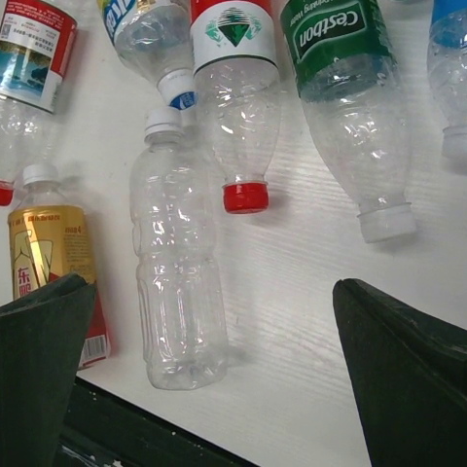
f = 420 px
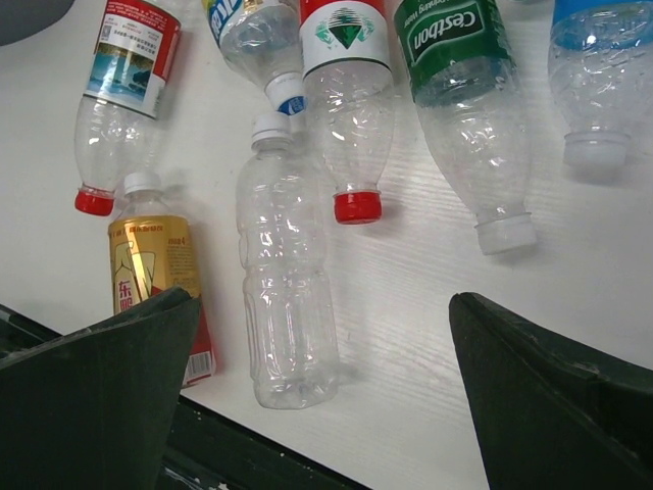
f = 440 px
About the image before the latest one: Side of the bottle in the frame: right.
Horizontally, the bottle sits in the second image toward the right.
